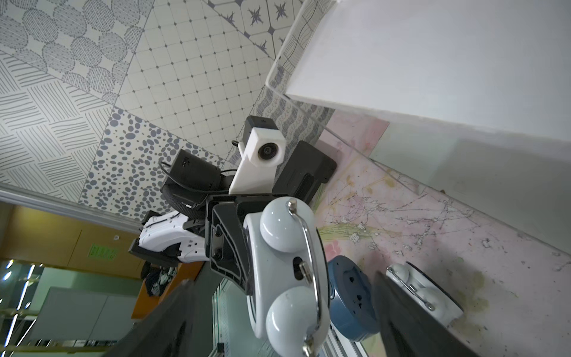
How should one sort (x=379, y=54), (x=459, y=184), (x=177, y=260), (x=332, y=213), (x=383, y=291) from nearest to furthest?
(x=383, y=291) → (x=379, y=54) → (x=459, y=184) → (x=177, y=260) → (x=332, y=213)

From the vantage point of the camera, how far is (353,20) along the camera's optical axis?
0.16 meters

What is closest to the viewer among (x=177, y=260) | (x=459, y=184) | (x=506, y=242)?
(x=459, y=184)

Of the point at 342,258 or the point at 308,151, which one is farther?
the point at 308,151

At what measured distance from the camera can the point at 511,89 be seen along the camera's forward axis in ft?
0.21

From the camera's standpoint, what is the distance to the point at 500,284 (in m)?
0.27

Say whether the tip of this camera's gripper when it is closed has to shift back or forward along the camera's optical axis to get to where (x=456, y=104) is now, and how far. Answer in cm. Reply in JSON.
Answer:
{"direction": "back", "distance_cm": 2.0}

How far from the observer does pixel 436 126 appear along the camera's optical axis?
0.273 feet

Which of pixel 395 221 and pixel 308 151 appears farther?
pixel 308 151

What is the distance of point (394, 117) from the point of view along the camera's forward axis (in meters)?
0.10

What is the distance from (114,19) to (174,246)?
53.4 centimetres

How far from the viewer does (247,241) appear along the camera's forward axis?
0.14m

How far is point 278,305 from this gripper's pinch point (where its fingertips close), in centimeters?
2.4

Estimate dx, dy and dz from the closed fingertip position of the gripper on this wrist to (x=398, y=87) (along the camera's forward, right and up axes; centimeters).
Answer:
(0.5, 5.7, 9.1)

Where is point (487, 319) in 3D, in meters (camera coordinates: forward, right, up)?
(0.267, 0.274, -0.180)

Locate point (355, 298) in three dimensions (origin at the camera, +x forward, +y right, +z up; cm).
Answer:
(34.7, 12.7, -20.0)

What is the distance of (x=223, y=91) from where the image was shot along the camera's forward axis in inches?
24.79

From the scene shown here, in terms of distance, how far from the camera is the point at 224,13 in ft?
1.83

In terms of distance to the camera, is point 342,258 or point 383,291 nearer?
point 383,291

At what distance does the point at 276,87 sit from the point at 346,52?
91 millimetres

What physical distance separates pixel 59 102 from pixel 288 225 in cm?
72.9

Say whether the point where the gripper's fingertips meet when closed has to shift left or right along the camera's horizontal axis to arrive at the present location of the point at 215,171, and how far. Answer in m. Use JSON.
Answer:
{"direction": "left", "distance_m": 0.095}

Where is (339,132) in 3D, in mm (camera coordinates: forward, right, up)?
(657, 186, 129)

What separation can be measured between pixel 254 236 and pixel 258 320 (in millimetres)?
44

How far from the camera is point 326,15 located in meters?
0.21

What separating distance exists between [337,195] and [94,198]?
0.75m

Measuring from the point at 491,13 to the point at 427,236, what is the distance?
1.209 feet
